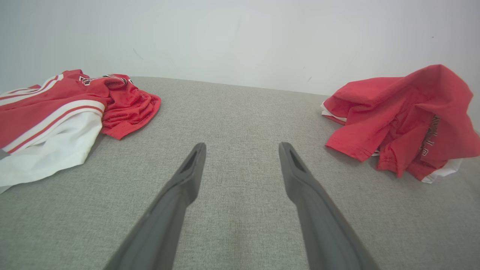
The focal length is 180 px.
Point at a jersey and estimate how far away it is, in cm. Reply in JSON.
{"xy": [63, 108], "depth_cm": 23.0}
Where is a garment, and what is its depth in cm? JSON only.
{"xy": [405, 120], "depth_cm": 24.7}
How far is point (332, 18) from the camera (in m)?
0.56
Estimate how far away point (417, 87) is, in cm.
22.8
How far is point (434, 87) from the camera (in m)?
0.21
